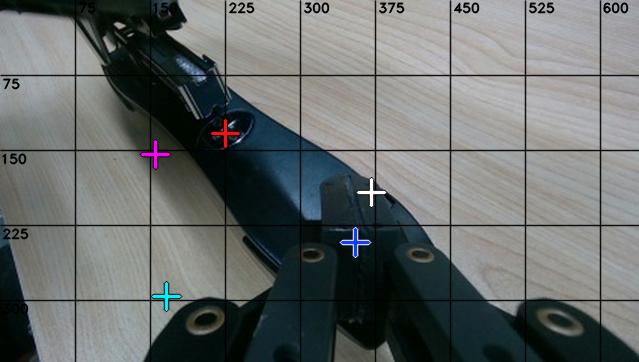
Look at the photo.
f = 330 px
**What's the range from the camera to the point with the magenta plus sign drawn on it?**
17.6 centimetres.

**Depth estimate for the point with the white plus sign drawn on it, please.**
8.3 centimetres.

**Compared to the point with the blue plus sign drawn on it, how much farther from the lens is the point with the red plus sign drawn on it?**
8.5 centimetres.

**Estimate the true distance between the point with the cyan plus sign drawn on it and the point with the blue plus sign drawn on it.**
9.5 centimetres.

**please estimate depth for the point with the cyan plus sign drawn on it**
12.6 centimetres.

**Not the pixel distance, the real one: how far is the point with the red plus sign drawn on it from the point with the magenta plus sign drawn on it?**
5.1 centimetres.

